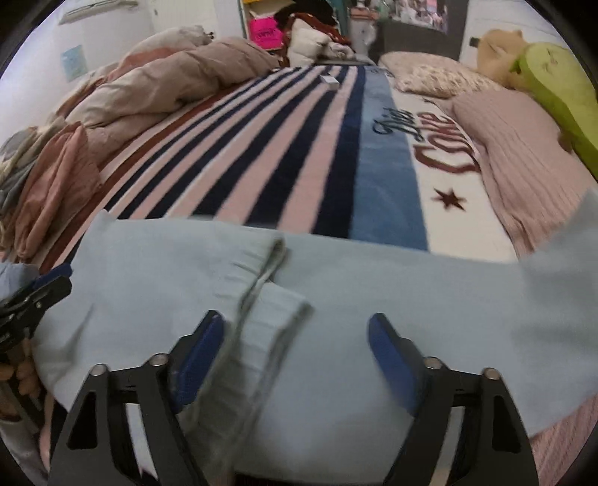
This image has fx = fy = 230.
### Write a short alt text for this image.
A gripper's jaws reach over a pale garment spread on a bed.

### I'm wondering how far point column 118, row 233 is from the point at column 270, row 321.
Roughly 0.206 m

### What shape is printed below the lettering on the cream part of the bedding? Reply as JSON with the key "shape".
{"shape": "star"}

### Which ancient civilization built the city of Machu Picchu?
The Inca

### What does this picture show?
A wrist-camera view shows a light blue-grey piece of clothing laid on a bed, with rumpled bedding on the left, pillows and plush items on the right, and dark gripper jaws in front.

